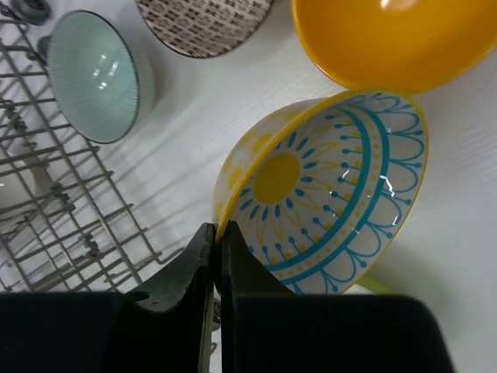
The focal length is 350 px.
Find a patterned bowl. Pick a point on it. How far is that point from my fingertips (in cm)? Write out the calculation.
Where the fingertips would meet: at (221, 226), depth: about 14.9 cm
Patterned bowl: at (203, 12), depth: about 25.8 cm
Forward = object depth - fingertip depth = 25.8 - 14.9 = 10.9 cm
Right of the fingertips: about -1.8 cm
Down from the fingertips: about -14.6 cm
Distance = sqrt(forward^2 + right^2 + down^2) = sqrt(10.9^2 + (-1.8)^2 + (-14.6)^2) = 18.3 cm
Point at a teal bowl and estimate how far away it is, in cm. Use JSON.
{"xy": [100, 72], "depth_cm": 32.5}
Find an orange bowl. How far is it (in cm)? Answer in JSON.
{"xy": [403, 30], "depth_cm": 20.9}
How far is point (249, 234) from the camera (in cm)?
18.8
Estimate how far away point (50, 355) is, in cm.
3.0
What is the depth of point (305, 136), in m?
0.183
